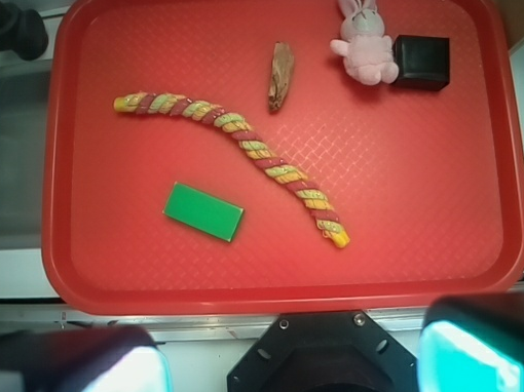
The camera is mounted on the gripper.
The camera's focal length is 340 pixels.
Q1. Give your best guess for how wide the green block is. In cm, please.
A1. 3.0 centimetres.

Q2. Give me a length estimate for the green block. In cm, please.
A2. 6.1 centimetres.

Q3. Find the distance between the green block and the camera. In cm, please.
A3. 27.1 centimetres.

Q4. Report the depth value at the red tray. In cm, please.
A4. 27.8 centimetres.

